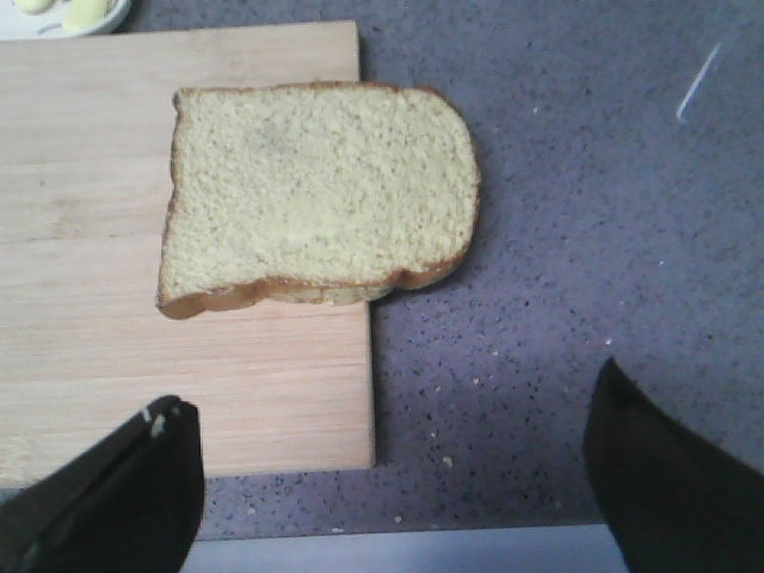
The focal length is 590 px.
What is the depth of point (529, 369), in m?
0.263
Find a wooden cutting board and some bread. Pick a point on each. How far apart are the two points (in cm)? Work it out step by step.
Wooden cutting board: at (277, 375), depth ~ 25.0 cm
Bread: at (319, 191), depth ~ 26.8 cm
Gap in the image plane ~ 8.2 cm
Depth gap = 26.8 - 25.0 = 1.8 cm
Total distance = sqrt(gap in the image plane**2 + depth gap**2) = sqrt(8.2**2 + 1.8**2) = 8.4 cm
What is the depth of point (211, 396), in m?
0.247
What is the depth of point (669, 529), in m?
0.083
